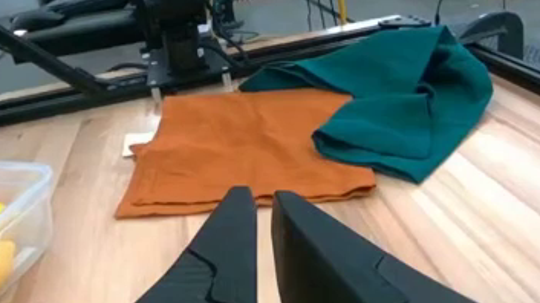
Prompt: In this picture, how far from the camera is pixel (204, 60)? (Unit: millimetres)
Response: Approximately 744 mm.

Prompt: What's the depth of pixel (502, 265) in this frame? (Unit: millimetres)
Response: The camera is 348 mm from pixel (502, 265).

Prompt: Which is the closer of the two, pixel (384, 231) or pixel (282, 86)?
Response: It's pixel (384, 231).

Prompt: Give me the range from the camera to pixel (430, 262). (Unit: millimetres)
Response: Approximately 356 mm.

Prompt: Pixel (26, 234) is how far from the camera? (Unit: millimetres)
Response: Estimated at 375 mm.

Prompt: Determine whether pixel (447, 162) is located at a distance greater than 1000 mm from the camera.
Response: No

